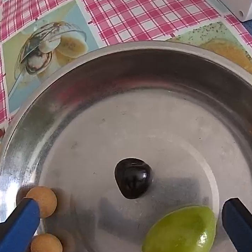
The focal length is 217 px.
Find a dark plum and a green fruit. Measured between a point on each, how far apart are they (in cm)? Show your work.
Dark plum: at (132, 178), depth ≈ 13.7 cm
Green fruit: at (178, 241), depth ≈ 11.2 cm
Offset in the image plane ≈ 4.3 cm
Depth offset = 13.7 − 11.2 = 2.5 cm
Distance = √(offset in the image plane² + depth offset²) = √(4.3² + 2.5²) = 5.0 cm
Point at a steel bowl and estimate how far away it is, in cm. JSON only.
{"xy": [201, 65], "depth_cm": 14.2}
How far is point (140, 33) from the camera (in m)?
0.193
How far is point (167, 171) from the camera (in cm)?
15.6
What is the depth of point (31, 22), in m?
0.230
